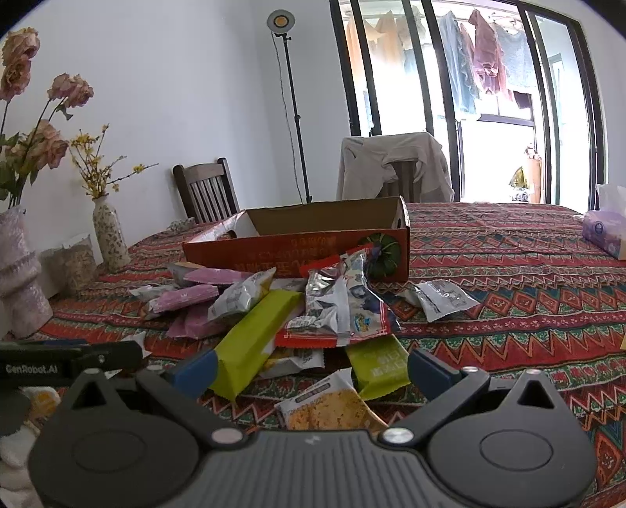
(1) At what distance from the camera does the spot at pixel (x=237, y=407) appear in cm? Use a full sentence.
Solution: The depth at the spot at pixel (x=237, y=407) is 20.6 cm.
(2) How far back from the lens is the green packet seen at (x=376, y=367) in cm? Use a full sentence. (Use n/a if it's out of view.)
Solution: The camera's distance to the green packet seen at (x=376, y=367) comes out to 20.1 cm.
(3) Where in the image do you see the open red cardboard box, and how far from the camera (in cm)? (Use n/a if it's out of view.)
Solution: (x=297, y=250), 37.1 cm
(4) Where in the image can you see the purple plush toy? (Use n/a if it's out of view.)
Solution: n/a
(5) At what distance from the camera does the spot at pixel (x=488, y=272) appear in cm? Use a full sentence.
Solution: The spot at pixel (x=488, y=272) has a depth from the camera of 34.5 cm.
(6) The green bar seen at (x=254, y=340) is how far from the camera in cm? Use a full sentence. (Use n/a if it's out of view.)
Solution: In camera coordinates, the green bar seen at (x=254, y=340) has a depth of 22.5 cm.
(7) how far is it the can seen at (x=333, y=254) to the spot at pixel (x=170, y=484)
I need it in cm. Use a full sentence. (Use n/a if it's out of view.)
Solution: n/a
